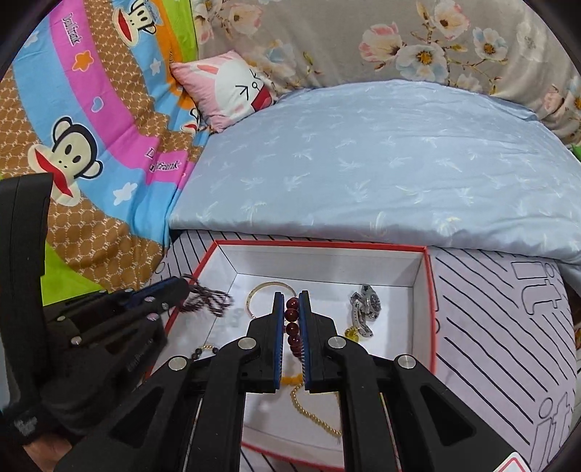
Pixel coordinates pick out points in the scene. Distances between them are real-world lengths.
How distant is point 131,251 from point 453,328? Reply in plain English.
Around 529 mm.
Report the depth difference of point 258,184 with respect to point 453,328. Reply in plain English.
by 196 mm
What's the depth to point 327,119? Reply in plain English.
Roughly 533 mm from the viewpoint.
Which of these is closer to the viewer: point 131,251 or point 400,409? Reply in plain English.
Closer: point 400,409
What's the distance from my viewpoint to point 111,206? Reply in plain English.
The depth is 360 mm.
